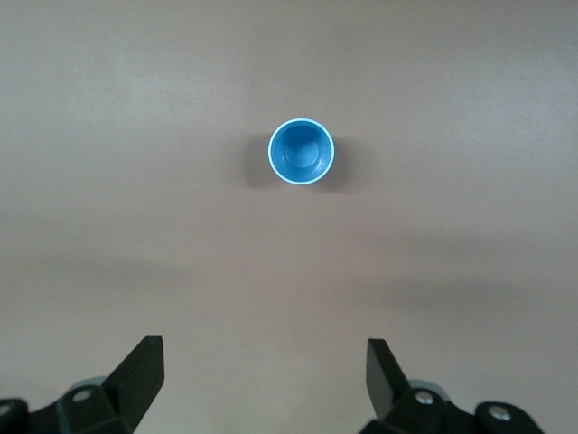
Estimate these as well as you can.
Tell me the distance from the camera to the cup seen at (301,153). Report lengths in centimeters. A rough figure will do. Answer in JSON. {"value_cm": 52}
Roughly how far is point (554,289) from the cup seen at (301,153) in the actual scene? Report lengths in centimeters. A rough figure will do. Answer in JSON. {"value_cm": 45}
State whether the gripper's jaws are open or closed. The gripper's jaws are open, with a wide gap between them.
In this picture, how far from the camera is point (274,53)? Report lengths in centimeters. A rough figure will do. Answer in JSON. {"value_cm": 49}
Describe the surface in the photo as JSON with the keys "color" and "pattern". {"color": "greyish beige", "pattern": "plain"}
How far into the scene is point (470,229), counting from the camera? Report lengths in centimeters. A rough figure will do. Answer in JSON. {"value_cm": 53}
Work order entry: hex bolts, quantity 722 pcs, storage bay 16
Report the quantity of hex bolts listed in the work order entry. The work order entry lists 722 pcs of hex bolts.
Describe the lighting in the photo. The lighting is soft and diffuse, with faint shadows and a gentle sheen on the surface.
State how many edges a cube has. A cube has 12 edges.
